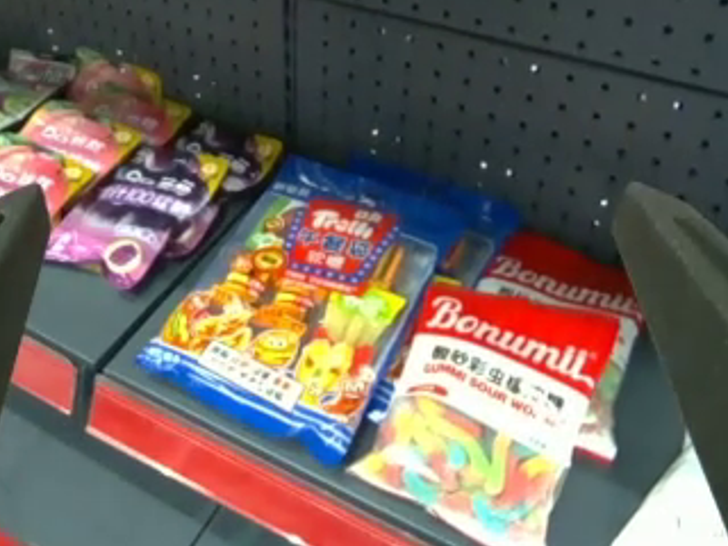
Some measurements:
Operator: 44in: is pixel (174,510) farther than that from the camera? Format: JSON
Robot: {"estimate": false}
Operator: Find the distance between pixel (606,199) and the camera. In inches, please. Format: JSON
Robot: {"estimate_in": 24.5}
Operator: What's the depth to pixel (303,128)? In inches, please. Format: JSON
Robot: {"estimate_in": 27.9}
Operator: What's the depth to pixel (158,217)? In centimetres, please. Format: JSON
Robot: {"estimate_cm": 61.9}
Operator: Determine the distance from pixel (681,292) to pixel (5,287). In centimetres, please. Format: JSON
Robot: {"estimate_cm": 9.6}
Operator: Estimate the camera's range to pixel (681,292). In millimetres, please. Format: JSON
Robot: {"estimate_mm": 112}
